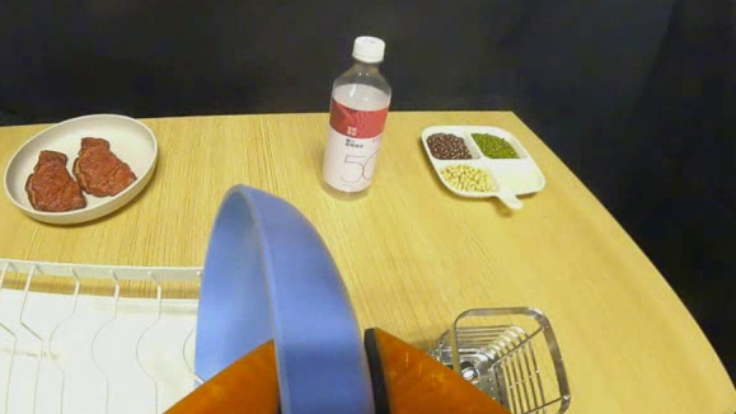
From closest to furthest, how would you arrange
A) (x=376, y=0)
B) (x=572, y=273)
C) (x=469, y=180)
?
(x=572, y=273), (x=469, y=180), (x=376, y=0)

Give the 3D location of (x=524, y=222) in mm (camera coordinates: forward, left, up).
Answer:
(461, -182, -24)

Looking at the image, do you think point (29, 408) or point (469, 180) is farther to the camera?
point (469, 180)

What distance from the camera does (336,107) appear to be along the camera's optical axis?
376 mm

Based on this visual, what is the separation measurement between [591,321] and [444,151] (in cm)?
30.1

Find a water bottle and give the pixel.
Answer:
[355, 122]

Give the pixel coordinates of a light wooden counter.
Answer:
(623, 325)

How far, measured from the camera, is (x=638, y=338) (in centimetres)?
33.8

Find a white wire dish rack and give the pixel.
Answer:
(12, 351)

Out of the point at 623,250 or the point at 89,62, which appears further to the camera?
the point at 89,62

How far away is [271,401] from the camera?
95 mm

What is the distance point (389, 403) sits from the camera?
9.5 cm

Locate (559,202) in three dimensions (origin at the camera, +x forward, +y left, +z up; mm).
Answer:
(498, -248, 1)

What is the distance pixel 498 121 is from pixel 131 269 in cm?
60.0

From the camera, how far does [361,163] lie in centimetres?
41.3

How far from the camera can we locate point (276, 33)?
0.550 metres

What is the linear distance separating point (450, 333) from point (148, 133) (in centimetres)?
41.6

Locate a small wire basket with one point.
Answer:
(514, 357)

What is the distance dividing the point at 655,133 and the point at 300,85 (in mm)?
721

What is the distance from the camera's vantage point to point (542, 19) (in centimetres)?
63.0

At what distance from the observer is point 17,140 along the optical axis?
1.359 feet
